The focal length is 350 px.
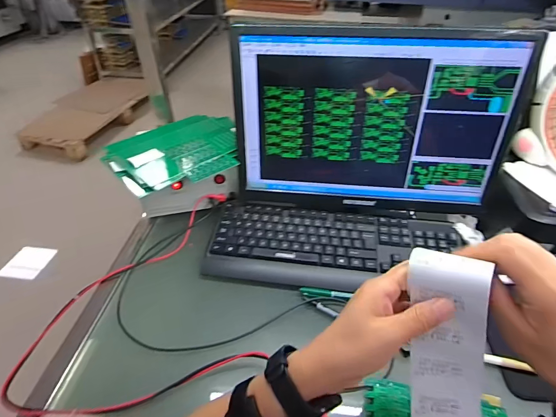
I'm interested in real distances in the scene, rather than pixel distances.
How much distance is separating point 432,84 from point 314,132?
190 millimetres

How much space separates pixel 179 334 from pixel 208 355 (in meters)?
0.055

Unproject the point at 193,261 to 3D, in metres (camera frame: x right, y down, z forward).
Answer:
(-0.143, 0.089, 0.596)

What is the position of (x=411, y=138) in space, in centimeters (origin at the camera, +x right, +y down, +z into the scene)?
(21.6, -11.3, 55.5)

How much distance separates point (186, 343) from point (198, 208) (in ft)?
0.859

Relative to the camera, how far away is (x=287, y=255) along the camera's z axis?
588mm

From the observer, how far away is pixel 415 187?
60.2cm

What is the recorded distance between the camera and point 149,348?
505 mm

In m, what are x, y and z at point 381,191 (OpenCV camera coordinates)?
(0.184, -0.030, 0.616)

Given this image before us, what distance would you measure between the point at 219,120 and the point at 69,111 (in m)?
2.088

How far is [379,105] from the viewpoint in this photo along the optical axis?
0.534 metres

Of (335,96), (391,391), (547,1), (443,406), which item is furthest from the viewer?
(547,1)

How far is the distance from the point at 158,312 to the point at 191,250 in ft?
0.375

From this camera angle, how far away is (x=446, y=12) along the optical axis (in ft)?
6.836

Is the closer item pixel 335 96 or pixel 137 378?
pixel 137 378

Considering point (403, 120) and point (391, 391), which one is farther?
point (403, 120)

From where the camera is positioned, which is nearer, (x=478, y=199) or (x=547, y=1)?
(x=478, y=199)

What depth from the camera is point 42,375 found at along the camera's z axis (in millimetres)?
480

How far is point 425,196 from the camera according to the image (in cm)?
61.0

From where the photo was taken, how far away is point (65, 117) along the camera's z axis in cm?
231.4

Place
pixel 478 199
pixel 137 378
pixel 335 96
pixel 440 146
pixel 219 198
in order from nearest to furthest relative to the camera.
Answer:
pixel 137 378, pixel 335 96, pixel 478 199, pixel 219 198, pixel 440 146

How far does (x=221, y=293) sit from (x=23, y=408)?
278 millimetres

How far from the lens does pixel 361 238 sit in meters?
0.606
